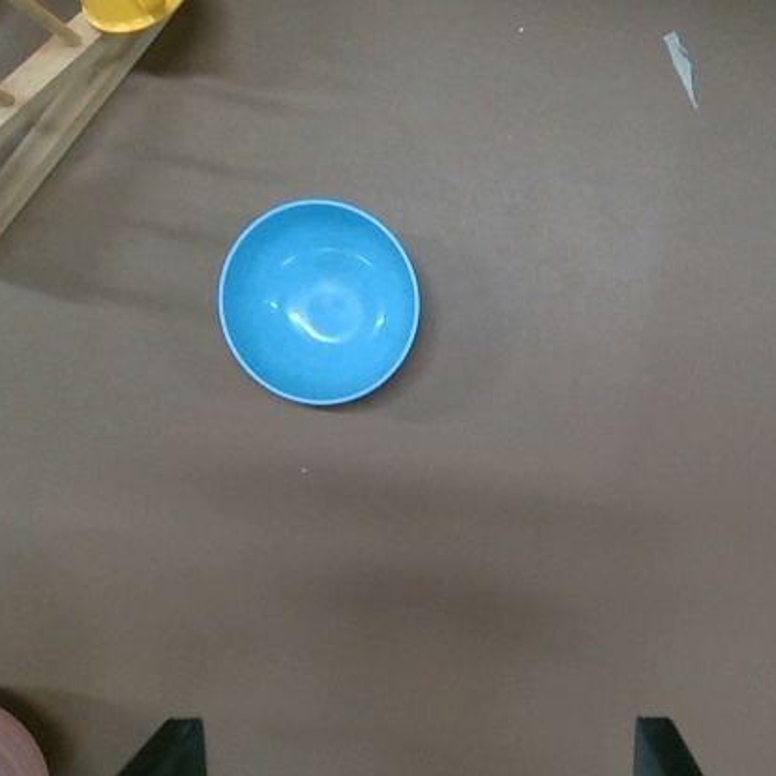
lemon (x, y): Lemon not found.
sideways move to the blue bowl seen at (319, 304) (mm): left by 98
